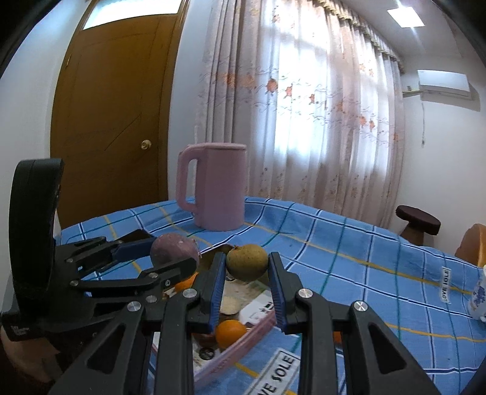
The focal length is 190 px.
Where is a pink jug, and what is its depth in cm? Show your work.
Position in the image: (218, 209)
Endpoints: (176, 184), (245, 187)
Apparent size = √((245 − 176)² + (187 − 184)²) = 69 px
Physical size ≈ 16.7 cm
Depth = focal length × physical size ÷ apparent size = 190 × 16.7 ÷ 69 = 46.0 cm
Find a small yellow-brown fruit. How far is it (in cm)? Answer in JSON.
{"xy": [247, 262], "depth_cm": 10.8}
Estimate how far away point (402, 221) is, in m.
1.655
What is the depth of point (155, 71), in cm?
77.3
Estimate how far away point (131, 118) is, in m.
0.808
